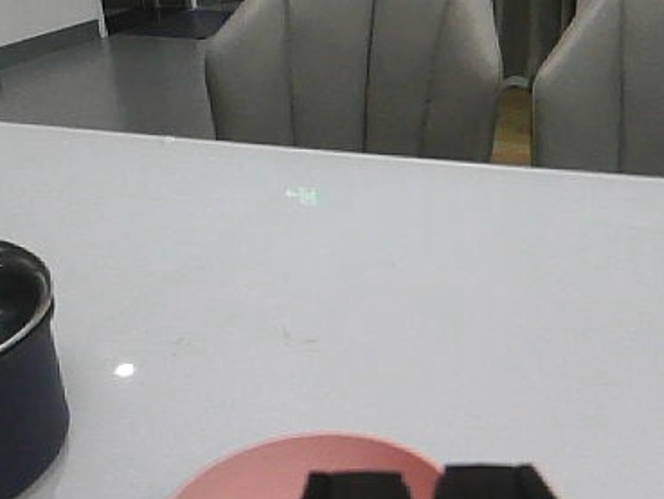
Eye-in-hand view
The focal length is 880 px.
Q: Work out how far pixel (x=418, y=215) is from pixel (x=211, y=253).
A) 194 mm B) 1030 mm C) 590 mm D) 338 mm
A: A) 194 mm
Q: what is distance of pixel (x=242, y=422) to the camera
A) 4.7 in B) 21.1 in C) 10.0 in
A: B) 21.1 in
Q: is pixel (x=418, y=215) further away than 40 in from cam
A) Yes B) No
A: B) No
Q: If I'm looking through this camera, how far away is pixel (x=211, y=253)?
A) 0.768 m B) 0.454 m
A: A) 0.768 m
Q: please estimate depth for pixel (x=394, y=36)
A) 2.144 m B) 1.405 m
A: B) 1.405 m
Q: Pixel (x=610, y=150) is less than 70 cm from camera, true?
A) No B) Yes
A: A) No
